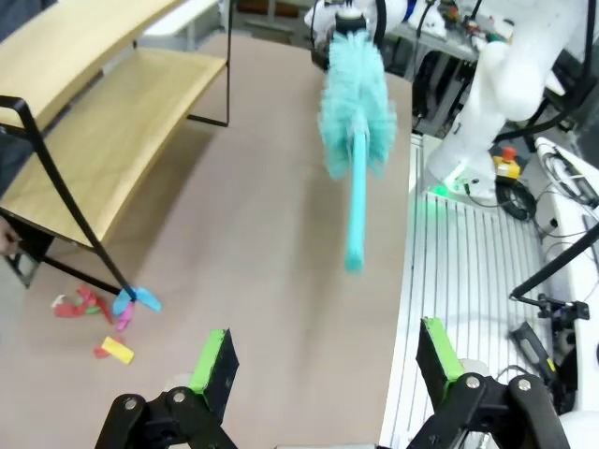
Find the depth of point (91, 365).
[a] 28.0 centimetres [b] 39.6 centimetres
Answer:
b
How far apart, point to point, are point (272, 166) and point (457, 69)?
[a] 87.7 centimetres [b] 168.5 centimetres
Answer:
b
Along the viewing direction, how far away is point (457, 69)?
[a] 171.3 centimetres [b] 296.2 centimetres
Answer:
a
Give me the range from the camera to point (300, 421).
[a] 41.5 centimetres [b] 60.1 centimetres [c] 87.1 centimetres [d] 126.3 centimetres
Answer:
a
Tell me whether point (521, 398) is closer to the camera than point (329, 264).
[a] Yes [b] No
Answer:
a
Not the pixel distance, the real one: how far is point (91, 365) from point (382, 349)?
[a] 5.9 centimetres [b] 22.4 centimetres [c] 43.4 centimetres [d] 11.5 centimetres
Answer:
c
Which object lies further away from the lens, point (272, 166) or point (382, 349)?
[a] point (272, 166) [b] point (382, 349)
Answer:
a
